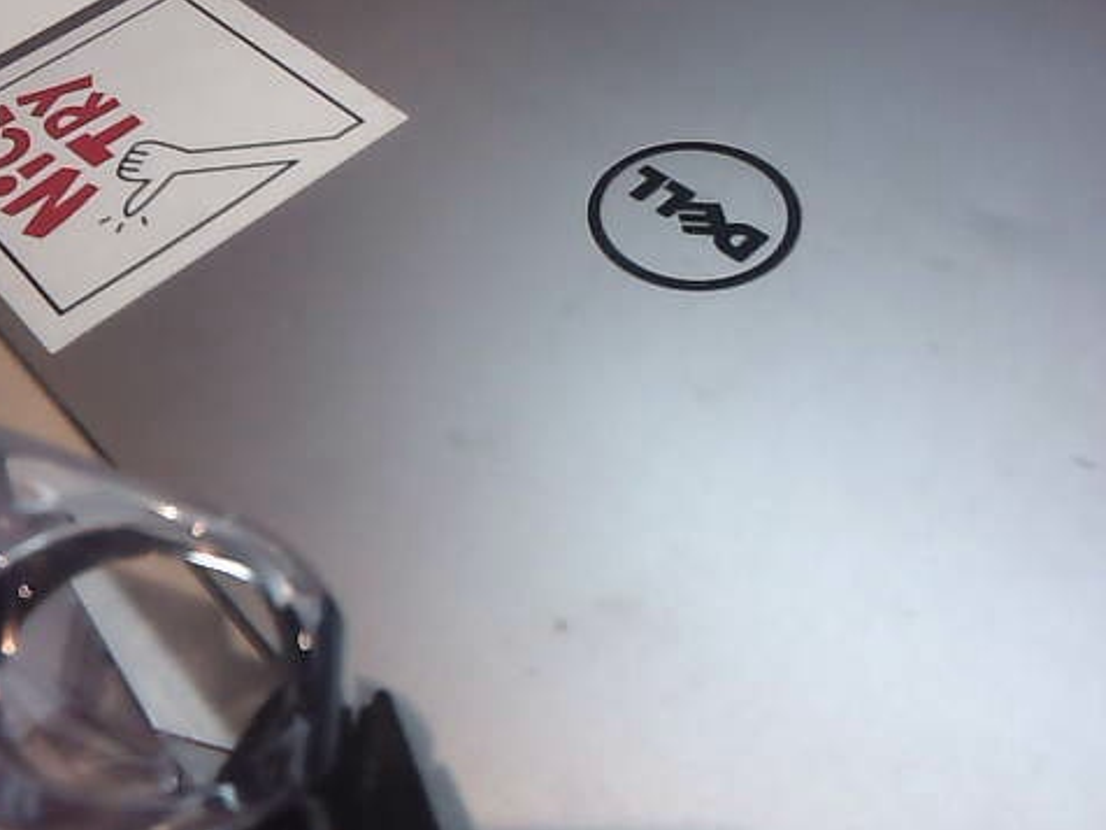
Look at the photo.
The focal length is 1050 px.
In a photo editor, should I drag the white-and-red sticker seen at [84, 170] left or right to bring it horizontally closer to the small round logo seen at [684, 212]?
Right
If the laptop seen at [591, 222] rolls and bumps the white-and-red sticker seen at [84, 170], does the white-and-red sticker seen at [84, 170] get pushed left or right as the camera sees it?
Left
